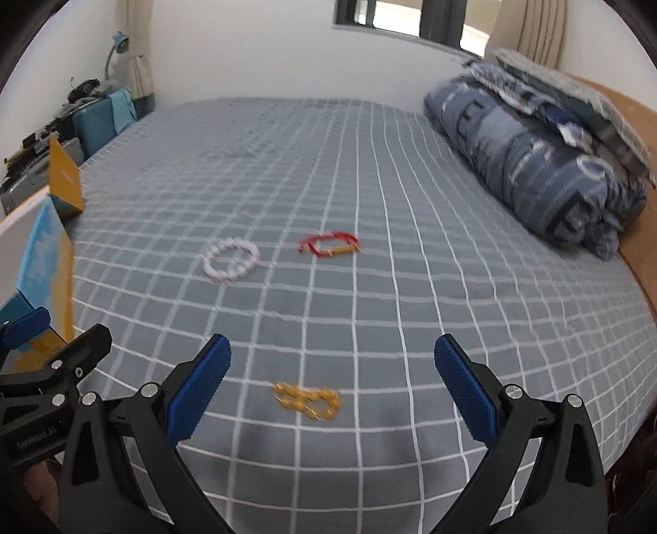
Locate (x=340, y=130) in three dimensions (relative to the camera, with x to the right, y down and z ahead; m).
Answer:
(0.013, -0.465, 0.773)

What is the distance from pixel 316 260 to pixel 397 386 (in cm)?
17.6

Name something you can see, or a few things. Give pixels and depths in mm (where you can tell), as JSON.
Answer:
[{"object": "window", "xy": [406, 20]}, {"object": "wide bed", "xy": [369, 173], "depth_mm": 563}, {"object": "folded blue quilt", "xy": [534, 164], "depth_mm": 392}]

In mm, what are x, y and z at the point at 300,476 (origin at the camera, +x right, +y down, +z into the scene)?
(-27, 159, 142)

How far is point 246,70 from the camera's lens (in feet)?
2.794

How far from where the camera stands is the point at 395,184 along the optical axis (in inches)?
20.83

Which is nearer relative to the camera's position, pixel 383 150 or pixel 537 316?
pixel 537 316

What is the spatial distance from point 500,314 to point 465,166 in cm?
62.6

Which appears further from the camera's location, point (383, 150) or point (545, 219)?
point (383, 150)

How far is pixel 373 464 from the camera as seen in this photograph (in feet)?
0.507

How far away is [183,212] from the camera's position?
367 mm

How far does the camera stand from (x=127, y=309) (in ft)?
0.719

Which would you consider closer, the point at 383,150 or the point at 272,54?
the point at 383,150

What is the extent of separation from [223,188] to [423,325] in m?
0.422

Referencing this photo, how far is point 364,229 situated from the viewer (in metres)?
0.374

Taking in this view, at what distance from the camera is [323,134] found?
2.443 ft

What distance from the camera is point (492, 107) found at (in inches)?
21.13

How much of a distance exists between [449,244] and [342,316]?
22.3 cm
